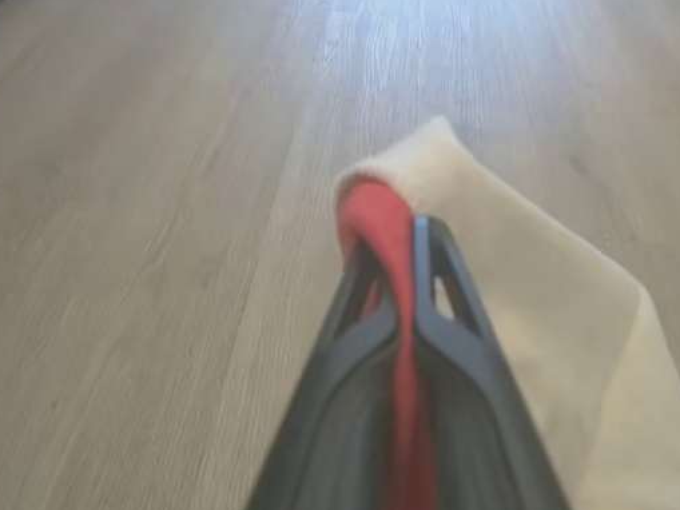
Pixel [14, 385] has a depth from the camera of 27.6 in.
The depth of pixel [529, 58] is 46.0 in.
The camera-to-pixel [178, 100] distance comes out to 41.4 in.
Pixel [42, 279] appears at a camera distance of 31.3 in.
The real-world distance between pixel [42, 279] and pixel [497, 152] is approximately 24.3 in.
